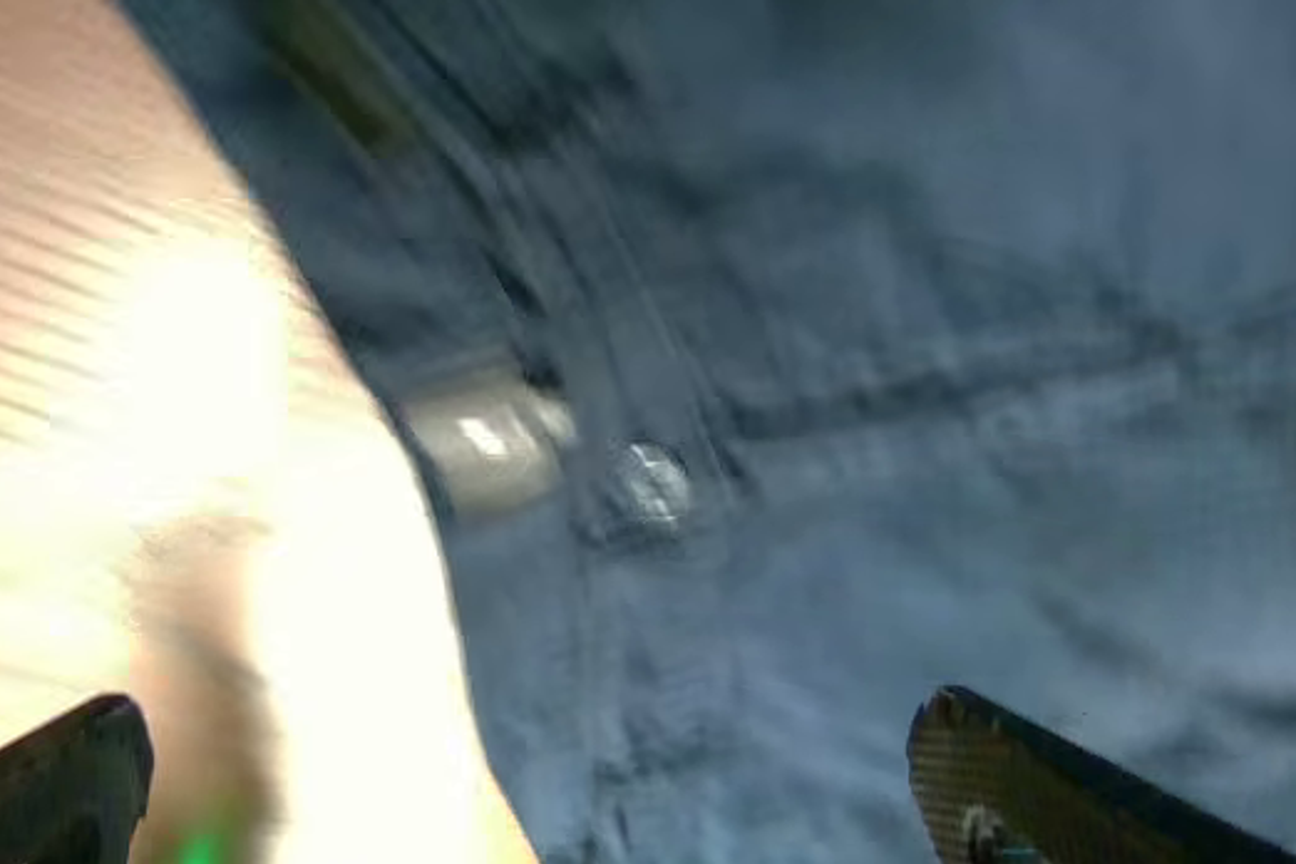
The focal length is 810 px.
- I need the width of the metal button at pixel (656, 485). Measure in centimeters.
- 1.9 cm
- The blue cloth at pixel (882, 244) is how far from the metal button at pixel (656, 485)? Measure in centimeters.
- 8.7 cm
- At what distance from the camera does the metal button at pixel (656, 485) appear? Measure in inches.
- 9.1 in
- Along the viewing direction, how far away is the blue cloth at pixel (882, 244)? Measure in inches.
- 8.2 in
